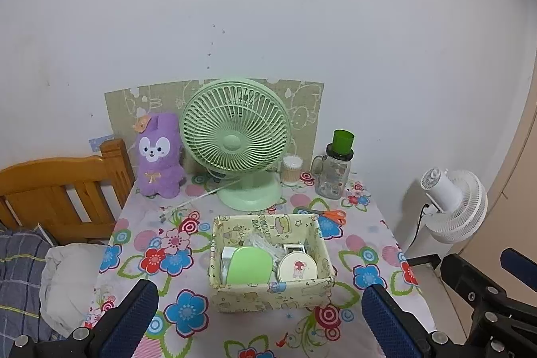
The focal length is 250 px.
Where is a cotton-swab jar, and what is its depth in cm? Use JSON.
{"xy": [291, 169], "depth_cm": 66.7}
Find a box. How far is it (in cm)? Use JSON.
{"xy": [271, 298], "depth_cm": 37.7}
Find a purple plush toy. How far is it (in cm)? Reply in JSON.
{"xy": [159, 154], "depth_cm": 58.0}
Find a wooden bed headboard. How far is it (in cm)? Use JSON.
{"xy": [52, 192], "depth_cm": 66.0}
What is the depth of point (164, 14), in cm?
41.1
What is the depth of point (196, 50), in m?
0.492
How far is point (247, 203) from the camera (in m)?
0.623
